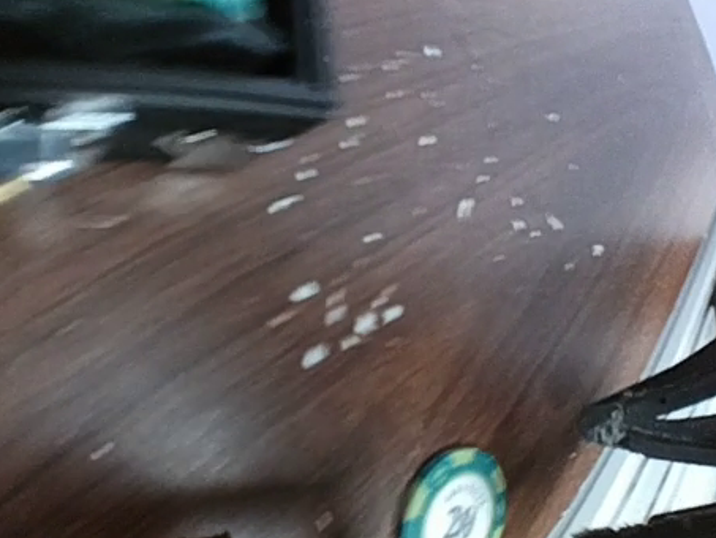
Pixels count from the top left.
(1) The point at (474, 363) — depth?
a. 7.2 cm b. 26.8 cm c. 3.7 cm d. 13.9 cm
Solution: d.
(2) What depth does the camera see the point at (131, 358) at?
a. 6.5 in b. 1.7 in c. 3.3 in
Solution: c.
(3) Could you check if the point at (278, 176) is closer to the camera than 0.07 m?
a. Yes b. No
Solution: b.
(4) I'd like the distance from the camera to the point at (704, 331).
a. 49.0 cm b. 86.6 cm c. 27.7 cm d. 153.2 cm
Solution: c.
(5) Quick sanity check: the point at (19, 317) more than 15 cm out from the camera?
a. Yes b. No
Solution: b.
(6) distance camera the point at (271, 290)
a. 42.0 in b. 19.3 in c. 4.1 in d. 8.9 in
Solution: c.
